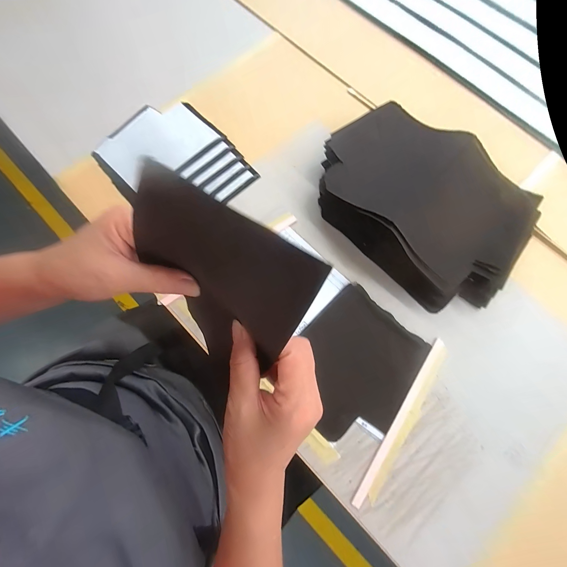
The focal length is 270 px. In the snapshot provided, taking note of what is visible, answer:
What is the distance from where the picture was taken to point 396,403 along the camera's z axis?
1.059 ft

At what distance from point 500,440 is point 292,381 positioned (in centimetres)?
30.8

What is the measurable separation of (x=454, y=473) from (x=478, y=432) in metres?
0.055

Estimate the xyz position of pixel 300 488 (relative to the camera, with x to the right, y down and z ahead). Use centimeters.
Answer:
(2.9, 34.6, 45.0)

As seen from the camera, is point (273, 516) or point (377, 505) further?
point (377, 505)

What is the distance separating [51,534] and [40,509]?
1.6cm

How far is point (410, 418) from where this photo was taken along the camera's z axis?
0.322m

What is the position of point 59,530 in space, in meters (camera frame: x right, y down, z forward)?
(-0.139, 0.153, 0.165)

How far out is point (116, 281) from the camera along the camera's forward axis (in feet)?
0.633

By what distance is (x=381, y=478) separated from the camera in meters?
0.304

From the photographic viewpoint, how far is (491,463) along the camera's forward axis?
308 mm

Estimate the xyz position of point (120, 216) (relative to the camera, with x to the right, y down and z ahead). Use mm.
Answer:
(-117, -48, 191)

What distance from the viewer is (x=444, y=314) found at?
1.174 feet

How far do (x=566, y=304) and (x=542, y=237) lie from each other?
0.095m

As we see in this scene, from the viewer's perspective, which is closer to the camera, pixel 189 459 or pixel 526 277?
pixel 189 459

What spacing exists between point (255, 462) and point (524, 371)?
1.193 feet

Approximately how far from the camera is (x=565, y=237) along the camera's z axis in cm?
37.8

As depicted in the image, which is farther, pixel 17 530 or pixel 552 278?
pixel 552 278

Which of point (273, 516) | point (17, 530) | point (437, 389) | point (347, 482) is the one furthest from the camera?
point (437, 389)

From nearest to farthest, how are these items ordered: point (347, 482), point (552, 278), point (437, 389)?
point (347, 482) → point (437, 389) → point (552, 278)

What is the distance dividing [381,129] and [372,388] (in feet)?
1.116

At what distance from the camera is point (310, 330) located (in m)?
0.344

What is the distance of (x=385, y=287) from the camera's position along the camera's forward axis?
368mm
